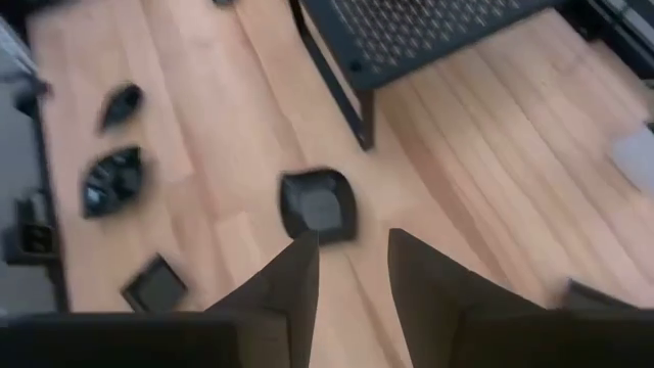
Determine the physical width of the rounded square plate. In centimeters, please. A rough figure will do. Tell me briefly. -> The true width of the rounded square plate is 8 cm.
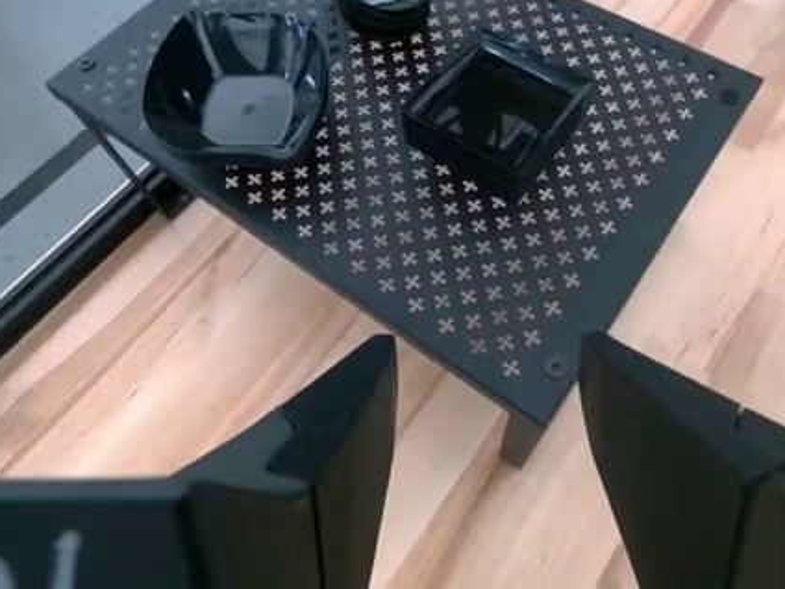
Determine the physical width of the square plate. In centimeters, please. A rough figure will do. Tell me briefly. -> The true width of the square plate is 6 cm.
